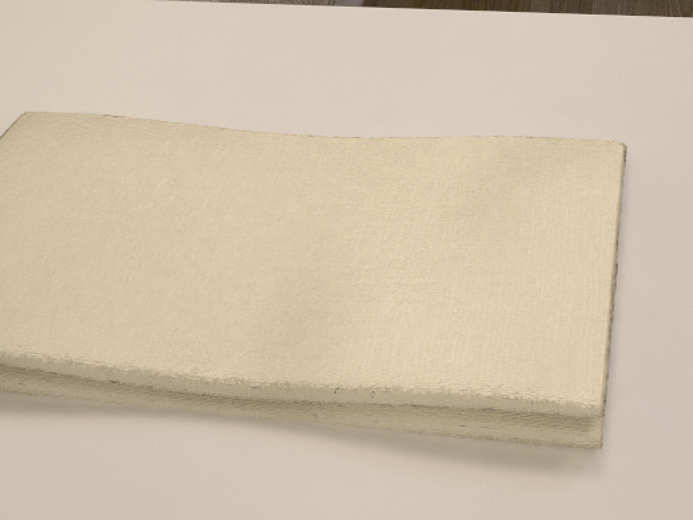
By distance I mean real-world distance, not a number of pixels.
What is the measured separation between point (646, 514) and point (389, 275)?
13 centimetres

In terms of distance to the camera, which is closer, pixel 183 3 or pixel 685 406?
pixel 685 406

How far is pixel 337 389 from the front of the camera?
16.3 inches

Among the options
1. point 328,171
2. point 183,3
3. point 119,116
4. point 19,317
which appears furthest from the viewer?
point 183,3

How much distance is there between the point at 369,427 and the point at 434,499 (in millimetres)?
37

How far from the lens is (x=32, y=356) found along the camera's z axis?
0.44 metres

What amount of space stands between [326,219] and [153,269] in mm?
70

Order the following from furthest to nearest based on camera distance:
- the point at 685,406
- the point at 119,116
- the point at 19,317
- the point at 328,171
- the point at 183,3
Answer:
the point at 183,3, the point at 119,116, the point at 328,171, the point at 19,317, the point at 685,406

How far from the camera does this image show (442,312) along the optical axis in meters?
0.42

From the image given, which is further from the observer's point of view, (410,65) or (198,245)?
(410,65)

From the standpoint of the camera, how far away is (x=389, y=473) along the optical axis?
408mm

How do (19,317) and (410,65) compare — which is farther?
(410,65)

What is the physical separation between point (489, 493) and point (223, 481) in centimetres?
9

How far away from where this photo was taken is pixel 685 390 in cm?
41

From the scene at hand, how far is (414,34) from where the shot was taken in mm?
555

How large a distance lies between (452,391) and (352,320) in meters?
0.05

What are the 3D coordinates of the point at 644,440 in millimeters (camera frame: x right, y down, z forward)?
(103, 62, 400)

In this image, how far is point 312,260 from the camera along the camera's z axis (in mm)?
456

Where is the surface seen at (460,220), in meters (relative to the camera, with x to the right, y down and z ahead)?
(0.04, -0.02, 0.45)

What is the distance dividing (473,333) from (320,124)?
15 centimetres

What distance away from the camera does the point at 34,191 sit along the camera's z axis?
0.49 meters

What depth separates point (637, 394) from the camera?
412 millimetres

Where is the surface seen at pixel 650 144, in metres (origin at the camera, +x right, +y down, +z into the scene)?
(0.13, -0.05, 0.49)
